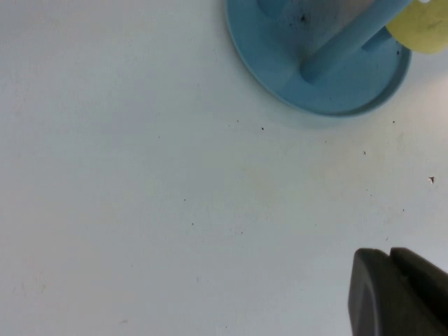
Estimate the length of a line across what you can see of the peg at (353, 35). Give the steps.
Actual span ~ 1.9 cm
Edge pixels: (346, 26), (362, 45)
Span in the image = sqrt((362 - 346)**2 + (45 - 26)**2) = 25 px
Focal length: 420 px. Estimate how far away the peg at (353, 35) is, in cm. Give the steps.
Distance = focal length * actual span / span in the image = 420 * 1.9 / 25 = 31.9 cm
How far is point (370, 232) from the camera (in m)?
0.384
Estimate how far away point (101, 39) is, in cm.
34.7
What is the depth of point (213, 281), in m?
0.335
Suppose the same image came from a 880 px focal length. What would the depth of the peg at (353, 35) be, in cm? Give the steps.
Distance = focal length * actual span / span in the image = 880 * 1.9 / 25 = 66.9 cm
